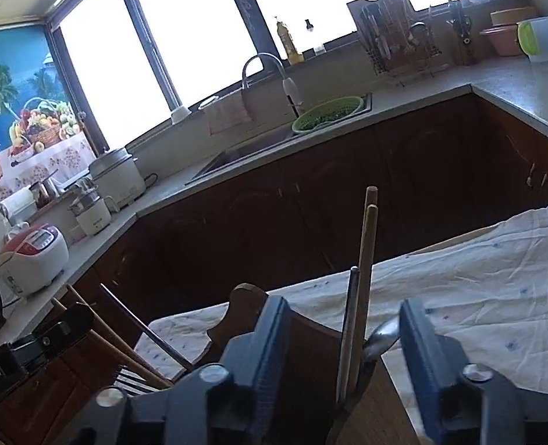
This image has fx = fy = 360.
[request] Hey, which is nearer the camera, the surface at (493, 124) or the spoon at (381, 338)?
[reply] the spoon at (381, 338)
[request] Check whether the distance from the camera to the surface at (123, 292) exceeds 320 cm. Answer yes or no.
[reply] no
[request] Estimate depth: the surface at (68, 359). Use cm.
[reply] approx. 100.7 cm
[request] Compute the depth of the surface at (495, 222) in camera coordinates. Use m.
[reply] approx. 1.148 m
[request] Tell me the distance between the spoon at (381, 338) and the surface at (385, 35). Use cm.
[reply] approx. 139.8 cm
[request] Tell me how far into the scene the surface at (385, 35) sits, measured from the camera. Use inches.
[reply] approx. 48.8 in
